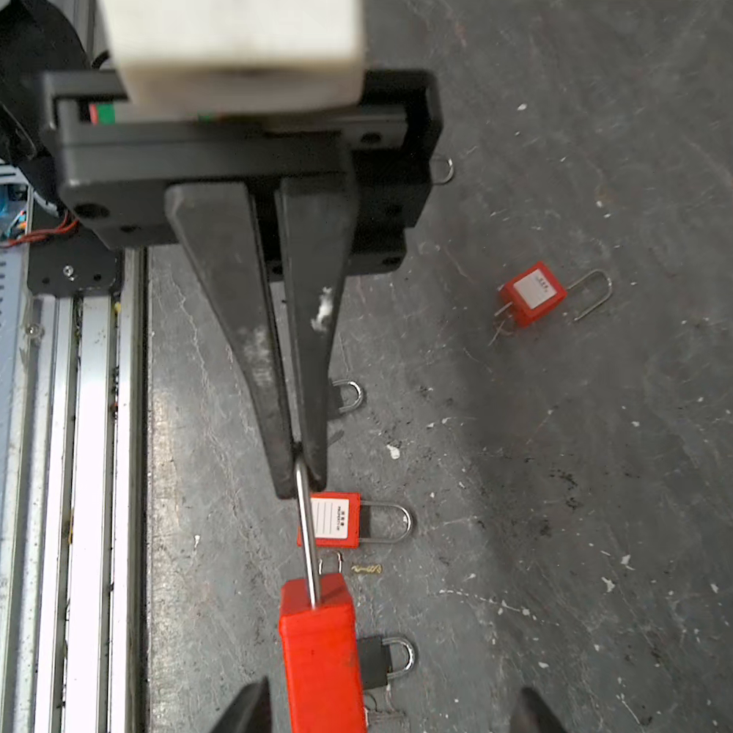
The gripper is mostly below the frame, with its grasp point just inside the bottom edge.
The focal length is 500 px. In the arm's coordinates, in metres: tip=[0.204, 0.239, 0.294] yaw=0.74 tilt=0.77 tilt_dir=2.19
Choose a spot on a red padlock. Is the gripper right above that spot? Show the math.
Red padlock: pixel (326, 695)
Where the gripper would land: (365, 674)
Error right in the picture ≈ -0.011 m
Error up in the picture ≈ -0.005 m
Picture right, in the arm's axes = (cos(yaw), sin(yaw)) = (cos(0.74), sin(0.74)) = (0.738, 0.674)
Picture up, in the arm's axes = (-sin(yaw), cos(yaw)) = (-0.674, 0.738)
Move = error right · picture right + error up · picture up = -0.011 · (0.738, 0.674) + (-0.005) · (-0.674, 0.738) = (-0.005, -0.011) m
Target = tip + move = (0.204, 0.239) + (-0.005, -0.011) = (0.199, 0.228) m
Distance to move = √((-0.005)² + (-0.011)²) = 0.012 m
Lined up (within 0.02 m)? 0.012 < 0.02, so yes
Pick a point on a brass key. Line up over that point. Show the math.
Brass key: pixel (368, 570)
Where the gripper would land: (365, 674)
Error right in the picture ≈ 0.023 m
Error up in the picture ≈ 0.034 m
Picture right, in the arm's axes = (cos(yaw), sin(yaw)) = (cos(0.74), sin(0.74)) = (0.738, 0.674)
Picture up, in the arm's axes = (-sin(yaw), cos(yaw)) = (-0.674, 0.738)
Move = error right · picture right + error up · picture up = 0.023 · (0.738, 0.674) + 0.034 · (-0.674, 0.738) = (-0.006, 0.041) m
Target = tip + move = (0.204, 0.239) + (-0.006, 0.041) = (0.198, 0.280) m
Distance to move = √((-0.006)² + 0.041²) = 0.041 m
Lined up before moving (within 0.02 m)? 0.041 ≥ 0.02, so no
